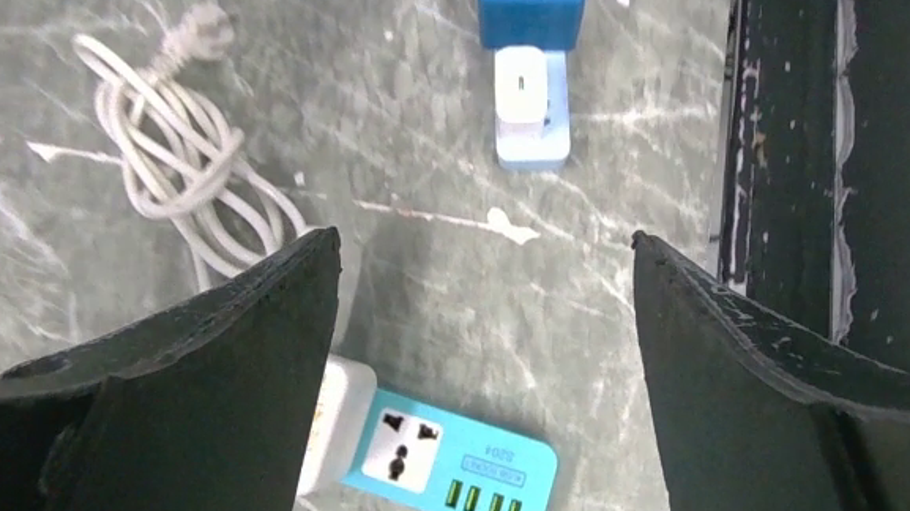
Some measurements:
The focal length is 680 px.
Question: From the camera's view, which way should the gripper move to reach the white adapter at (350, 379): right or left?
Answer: left

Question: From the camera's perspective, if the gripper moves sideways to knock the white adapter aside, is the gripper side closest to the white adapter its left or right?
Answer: left

